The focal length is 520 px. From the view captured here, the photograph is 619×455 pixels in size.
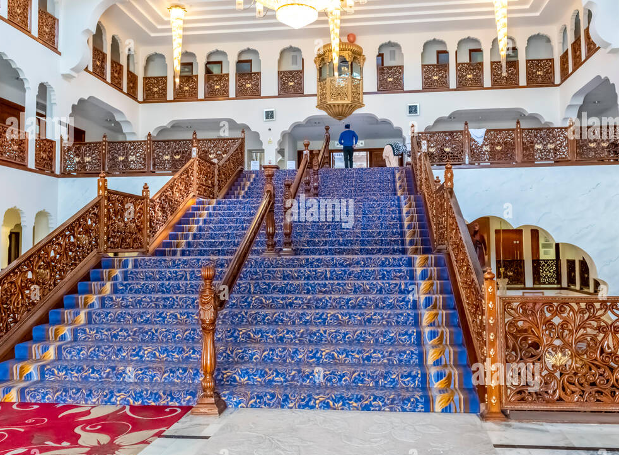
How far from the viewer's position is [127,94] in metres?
14.2

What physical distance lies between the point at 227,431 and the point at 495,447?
1.70 m

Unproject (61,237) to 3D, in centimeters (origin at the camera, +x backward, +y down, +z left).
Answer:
(-584, 12, 277)

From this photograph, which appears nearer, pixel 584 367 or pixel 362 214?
pixel 584 367

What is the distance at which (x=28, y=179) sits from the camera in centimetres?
1028

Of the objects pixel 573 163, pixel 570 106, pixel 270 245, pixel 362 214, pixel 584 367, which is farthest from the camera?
pixel 570 106

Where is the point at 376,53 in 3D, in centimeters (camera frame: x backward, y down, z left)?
(-1441, -479, -186)

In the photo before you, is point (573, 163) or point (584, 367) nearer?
point (584, 367)

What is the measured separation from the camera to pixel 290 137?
16830 mm

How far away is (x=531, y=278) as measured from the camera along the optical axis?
15191 millimetres

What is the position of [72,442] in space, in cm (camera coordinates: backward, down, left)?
(-323, 135, 148)

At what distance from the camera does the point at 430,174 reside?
7.63 meters

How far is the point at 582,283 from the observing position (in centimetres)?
1405

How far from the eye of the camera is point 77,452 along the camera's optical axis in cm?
306

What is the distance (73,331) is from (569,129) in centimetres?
943

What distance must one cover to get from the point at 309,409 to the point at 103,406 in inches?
63.3

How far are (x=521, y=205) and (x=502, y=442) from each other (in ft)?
26.2

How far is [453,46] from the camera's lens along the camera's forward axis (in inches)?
559

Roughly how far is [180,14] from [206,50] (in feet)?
8.31

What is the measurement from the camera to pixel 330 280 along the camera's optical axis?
5.78m

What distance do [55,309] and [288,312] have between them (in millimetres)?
2429

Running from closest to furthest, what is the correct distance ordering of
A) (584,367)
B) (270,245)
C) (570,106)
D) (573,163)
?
(584,367), (270,245), (573,163), (570,106)

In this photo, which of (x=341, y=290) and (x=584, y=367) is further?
(x=341, y=290)
